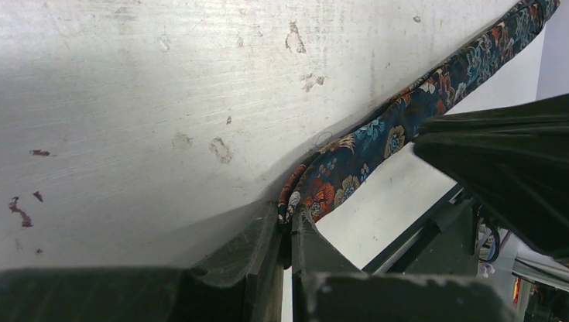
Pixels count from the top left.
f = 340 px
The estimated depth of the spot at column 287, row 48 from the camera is 6 in.
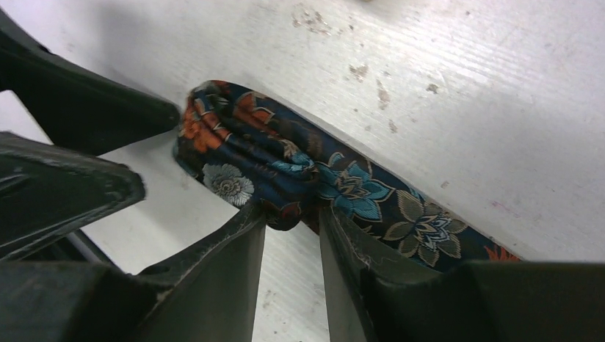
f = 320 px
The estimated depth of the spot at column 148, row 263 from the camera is 9 in.
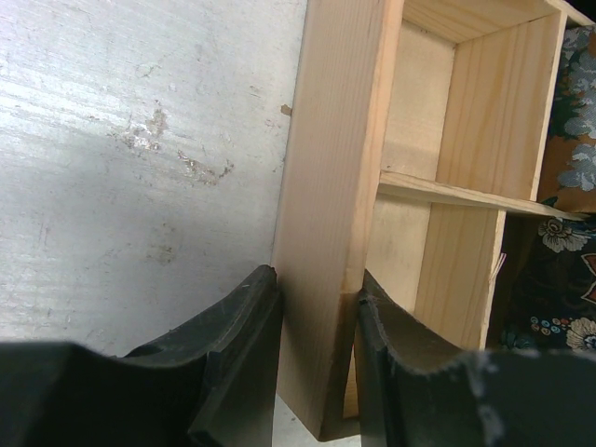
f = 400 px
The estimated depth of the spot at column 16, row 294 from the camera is 5 in.
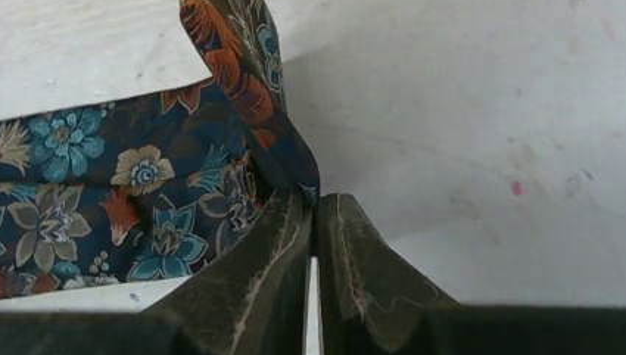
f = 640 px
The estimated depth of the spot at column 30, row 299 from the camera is 10 in.
